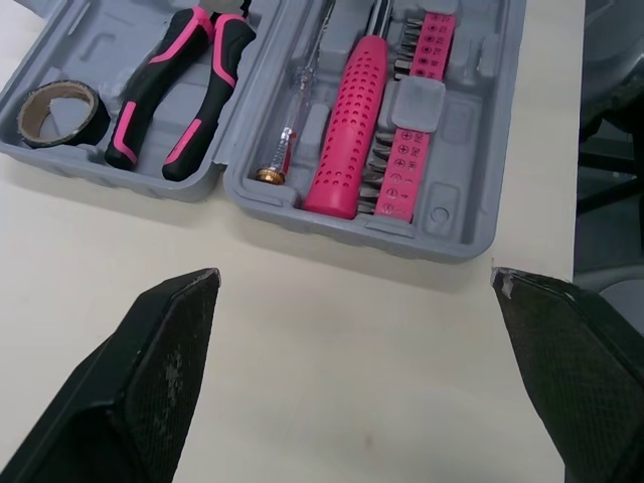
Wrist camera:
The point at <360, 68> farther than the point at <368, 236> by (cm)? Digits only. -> 2.8
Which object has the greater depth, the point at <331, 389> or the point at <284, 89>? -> point at <284, 89>
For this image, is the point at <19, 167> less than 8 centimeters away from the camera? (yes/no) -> no
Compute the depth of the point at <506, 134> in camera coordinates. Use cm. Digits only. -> 17.9
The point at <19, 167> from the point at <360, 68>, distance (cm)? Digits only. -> 18.1
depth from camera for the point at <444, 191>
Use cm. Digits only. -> 18.3
